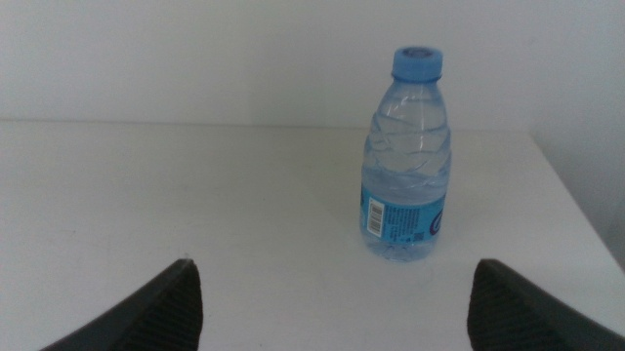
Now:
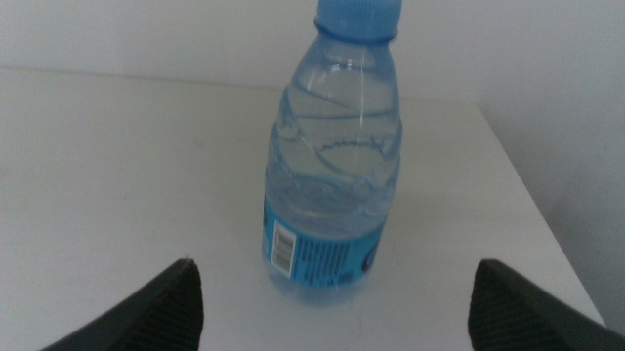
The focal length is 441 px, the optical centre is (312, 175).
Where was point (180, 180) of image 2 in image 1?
[299, 189]
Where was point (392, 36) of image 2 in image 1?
[439, 77]
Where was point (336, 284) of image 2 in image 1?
[412, 241]
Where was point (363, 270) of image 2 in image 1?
[431, 233]
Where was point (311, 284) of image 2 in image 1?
[394, 241]
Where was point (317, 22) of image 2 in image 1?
[393, 74]
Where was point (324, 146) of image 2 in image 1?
[399, 149]
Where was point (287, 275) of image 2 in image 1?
[378, 236]
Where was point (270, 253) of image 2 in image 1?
[366, 223]
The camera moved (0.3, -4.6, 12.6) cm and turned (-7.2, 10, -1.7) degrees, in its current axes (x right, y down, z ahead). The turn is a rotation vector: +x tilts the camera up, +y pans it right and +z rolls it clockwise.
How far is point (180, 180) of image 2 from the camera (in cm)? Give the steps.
Same point in image 1: (299, 189)
Lens distortion: small
With the camera's turn undone = (299, 189) rotated by (7.2, -10, 1.7) degrees = (221, 131)
Shift in y = 131 - 180 = -49 px
Pixels from centre = 131 - 175 = -44 px
Depth = (focal length * move down - pixels from centre * move ahead) / shift = (441 * (-4.6) - (-44) * 12.6) / (-49) = (-2028.6 - (-554.4)) / (-49) = -1474.2 / (-49) = 30.1 cm
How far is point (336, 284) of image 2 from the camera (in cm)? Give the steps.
Same point in image 1: (412, 241)
Lens distortion: small
With the camera's turn undone = (412, 241) rotated by (7.2, -10, 1.7) degrees = (332, 186)
Shift in y = 186 - 284 = -98 px
Pixels from centre = 186 - 175 = 11 px
Depth = (focal length * move down - pixels from centre * move ahead) / shift = (441 * (-4.6) - 11 * 12.6) / (-98) = (-2028.6 - 138.6) / (-98) = -2167.2 / (-98) = 22.1 cm
